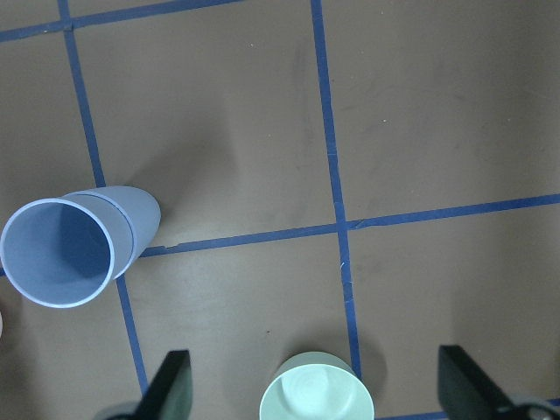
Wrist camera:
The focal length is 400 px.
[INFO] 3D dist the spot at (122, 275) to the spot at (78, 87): 20.0 centimeters
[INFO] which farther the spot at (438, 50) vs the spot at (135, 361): The spot at (135, 361)
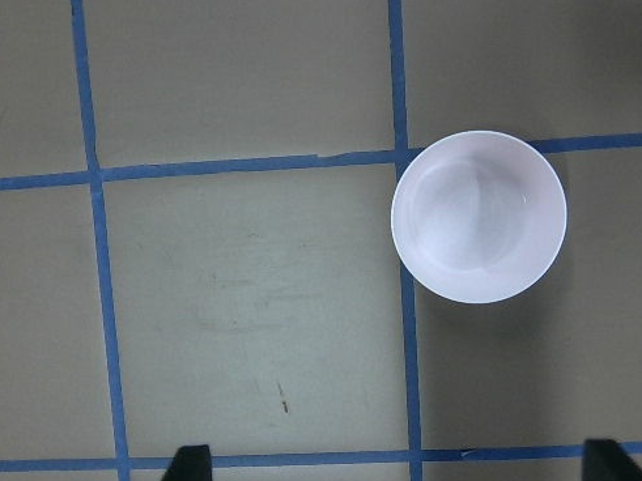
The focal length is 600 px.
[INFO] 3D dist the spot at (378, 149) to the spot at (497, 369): 19.4 centimeters
